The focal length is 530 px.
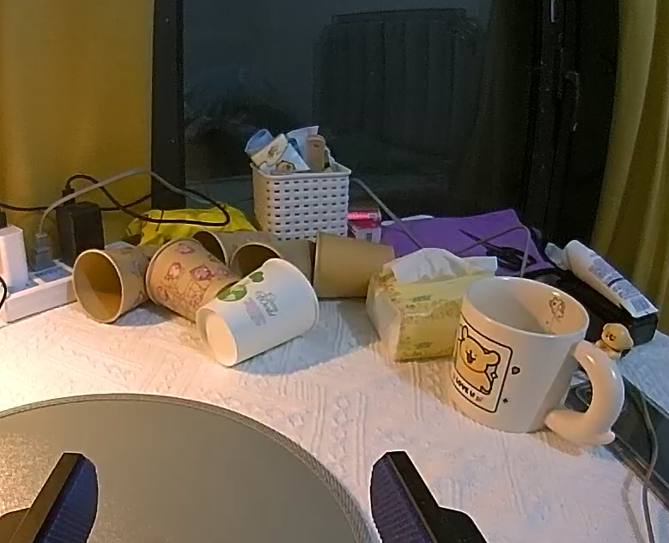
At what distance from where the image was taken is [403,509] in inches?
3.87

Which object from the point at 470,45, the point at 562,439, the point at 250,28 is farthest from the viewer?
the point at 470,45

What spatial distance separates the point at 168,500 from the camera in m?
0.272

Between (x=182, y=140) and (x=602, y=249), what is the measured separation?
0.892 meters

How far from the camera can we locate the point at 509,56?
109.9cm

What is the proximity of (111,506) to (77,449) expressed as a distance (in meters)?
0.060

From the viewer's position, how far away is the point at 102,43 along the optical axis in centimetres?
48.1

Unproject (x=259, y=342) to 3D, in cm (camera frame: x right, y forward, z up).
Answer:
(-5.9, 41.7, -5.7)

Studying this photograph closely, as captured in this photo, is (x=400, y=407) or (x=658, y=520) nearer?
(x=658, y=520)

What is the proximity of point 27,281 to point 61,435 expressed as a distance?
0.795ft

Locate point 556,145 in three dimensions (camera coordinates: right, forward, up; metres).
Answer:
(0.492, 1.069, 0.278)

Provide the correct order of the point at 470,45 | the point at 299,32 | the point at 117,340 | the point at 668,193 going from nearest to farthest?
1. the point at 117,340
2. the point at 299,32
3. the point at 668,193
4. the point at 470,45

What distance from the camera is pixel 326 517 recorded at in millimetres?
275

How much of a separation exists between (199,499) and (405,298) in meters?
0.243

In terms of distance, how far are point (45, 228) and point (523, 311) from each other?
1.594ft

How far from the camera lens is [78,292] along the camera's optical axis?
486mm

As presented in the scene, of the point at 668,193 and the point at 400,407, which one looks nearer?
the point at 400,407

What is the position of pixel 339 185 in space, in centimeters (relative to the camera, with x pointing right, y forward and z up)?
(0.7, 60.6, 9.8)

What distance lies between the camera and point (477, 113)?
1.166m

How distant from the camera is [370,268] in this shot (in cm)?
53.0

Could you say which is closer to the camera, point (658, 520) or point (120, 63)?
point (658, 520)

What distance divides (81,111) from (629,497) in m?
0.608

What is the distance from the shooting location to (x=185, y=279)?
0.462m
